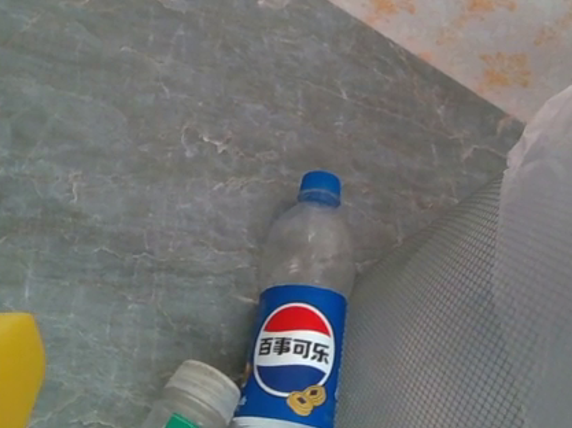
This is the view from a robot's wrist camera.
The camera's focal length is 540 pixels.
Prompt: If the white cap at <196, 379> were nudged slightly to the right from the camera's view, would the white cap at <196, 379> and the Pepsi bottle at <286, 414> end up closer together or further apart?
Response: Closer together.

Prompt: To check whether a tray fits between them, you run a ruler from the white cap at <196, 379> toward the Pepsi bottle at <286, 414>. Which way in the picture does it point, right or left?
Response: Right.

